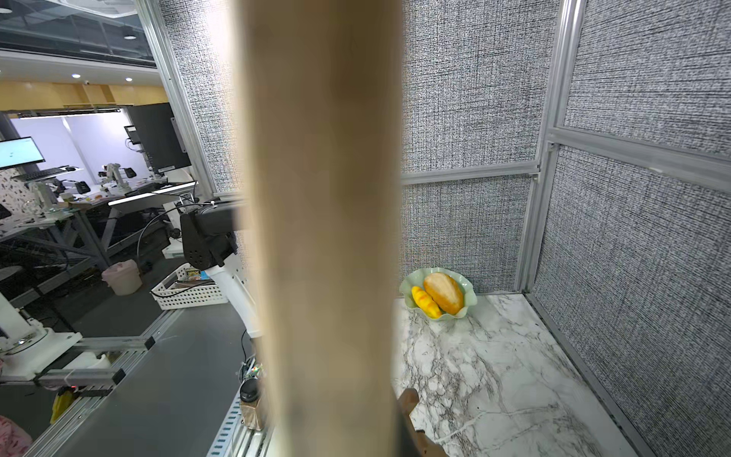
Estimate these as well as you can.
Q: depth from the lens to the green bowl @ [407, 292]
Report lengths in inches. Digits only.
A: 34.4
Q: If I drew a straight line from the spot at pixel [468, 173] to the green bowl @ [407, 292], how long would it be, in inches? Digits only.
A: 16.1
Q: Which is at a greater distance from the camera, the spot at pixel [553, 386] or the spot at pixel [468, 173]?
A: spot at pixel [468, 173]
